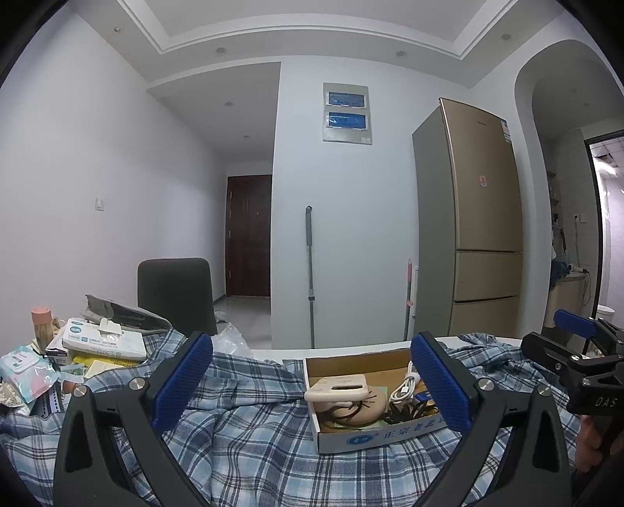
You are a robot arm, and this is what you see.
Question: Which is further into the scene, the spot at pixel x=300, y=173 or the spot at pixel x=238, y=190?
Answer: spot at pixel x=238, y=190

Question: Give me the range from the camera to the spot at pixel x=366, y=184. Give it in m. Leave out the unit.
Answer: 1.44

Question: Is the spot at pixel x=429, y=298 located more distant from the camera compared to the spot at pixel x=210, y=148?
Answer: no

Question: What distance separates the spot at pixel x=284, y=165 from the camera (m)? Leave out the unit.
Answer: 1.43

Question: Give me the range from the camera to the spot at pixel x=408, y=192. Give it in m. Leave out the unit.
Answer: 1.44

